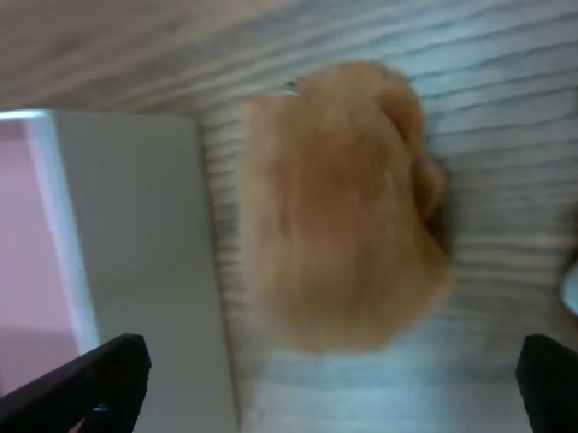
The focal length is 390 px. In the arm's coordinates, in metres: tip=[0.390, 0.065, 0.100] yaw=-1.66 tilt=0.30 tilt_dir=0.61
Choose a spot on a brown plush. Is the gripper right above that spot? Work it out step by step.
Brown plush: at (348, 265)
Spot straight below the gripper: (346, 306)
Error right in the picture ≈ 0.001 m
Error up in the picture ≈ 0.013 m
Picture right, in the arm's axes = (cos(yaw), sin(yaw)) = (cos(-1.66), sin(-1.66)) = (-0.089, -0.996)
Picture up, in the arm's axes = (-sin(yaw), cos(yaw)) = (0.996, -0.089)
Move = error right · picture right + error up · picture up = 0.001 · (-0.089, -0.996) + 0.013 · (0.996, -0.089) = (0.013, -0.002) m
New position = tip + move = (0.390, 0.065) + (0.013, -0.002) = (0.403, 0.063) m
Length of the move = √(0.013² + (-0.002)²) = 0.013 m
Lined up (within 0.02 m)? 0.013 < 0.02, so yes
